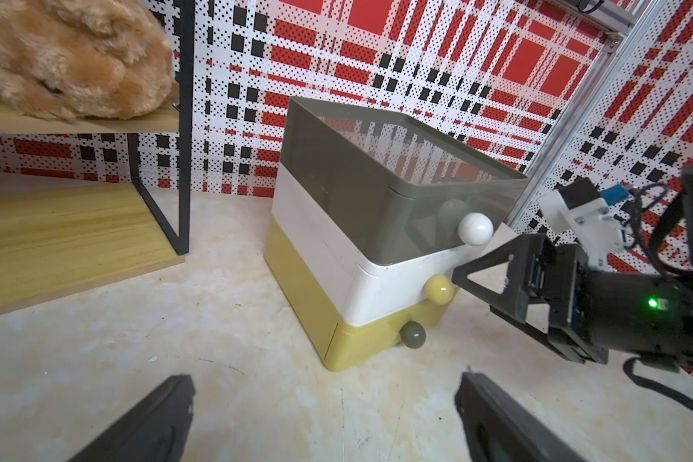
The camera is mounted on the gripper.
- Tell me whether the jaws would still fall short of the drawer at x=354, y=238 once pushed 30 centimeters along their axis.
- Nope.
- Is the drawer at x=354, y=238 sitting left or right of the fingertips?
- Right.
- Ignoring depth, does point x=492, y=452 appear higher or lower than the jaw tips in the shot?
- Lower.
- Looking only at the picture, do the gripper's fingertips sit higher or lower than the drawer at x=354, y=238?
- Lower.
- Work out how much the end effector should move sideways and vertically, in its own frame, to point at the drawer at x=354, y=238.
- Right by 2.6 centimeters, down by 3.3 centimeters.
